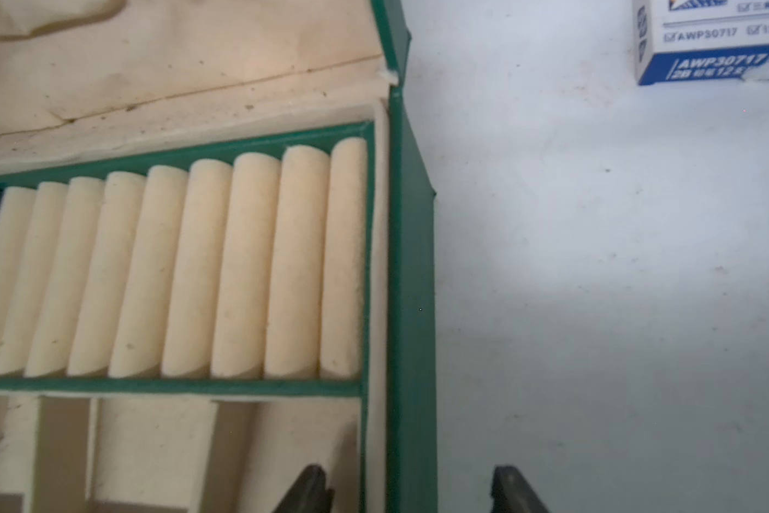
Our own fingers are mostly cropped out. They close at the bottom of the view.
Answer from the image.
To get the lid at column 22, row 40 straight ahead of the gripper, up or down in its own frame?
Up
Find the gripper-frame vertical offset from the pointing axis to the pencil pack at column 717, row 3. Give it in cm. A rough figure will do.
Up: 11 cm
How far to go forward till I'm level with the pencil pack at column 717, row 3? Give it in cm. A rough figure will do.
10 cm
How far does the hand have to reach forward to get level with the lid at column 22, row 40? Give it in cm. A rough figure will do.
6 cm
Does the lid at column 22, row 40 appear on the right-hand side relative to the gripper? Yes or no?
No
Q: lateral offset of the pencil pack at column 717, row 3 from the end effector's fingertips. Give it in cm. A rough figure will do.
Right: 11 cm
